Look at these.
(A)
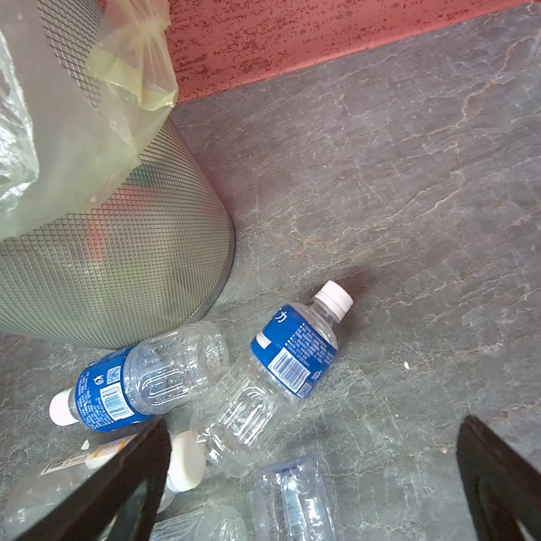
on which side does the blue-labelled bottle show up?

Left.

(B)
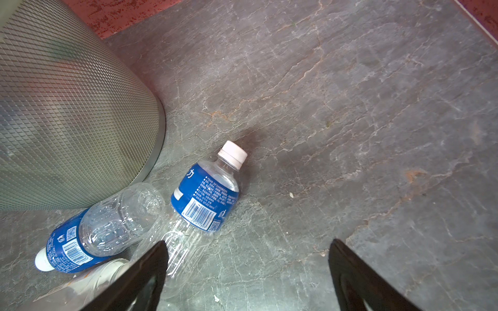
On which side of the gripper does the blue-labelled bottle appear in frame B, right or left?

Left.

